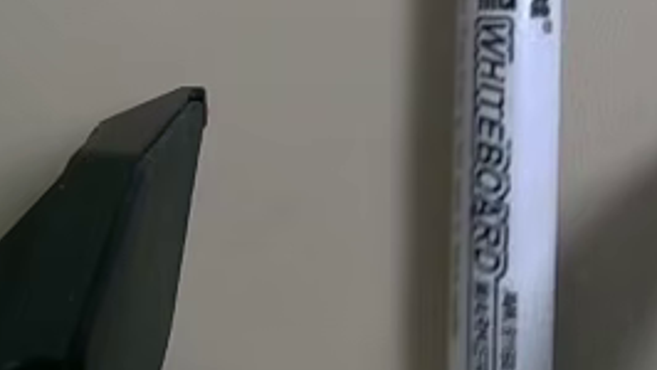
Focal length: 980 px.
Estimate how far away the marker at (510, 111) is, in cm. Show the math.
Actual size: about 1.3 cm
Endpoints: (459, 110), (560, 112)
Apparent size = sqrt((560 - 459)^2 + (112 - 110)^2) = 101 px
Depth = focal length * actual size / apparent size = 980 * 1.3 / 101 = 12.6 cm
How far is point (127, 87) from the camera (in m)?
0.145
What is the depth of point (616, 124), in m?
0.143
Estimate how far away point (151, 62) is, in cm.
14.5
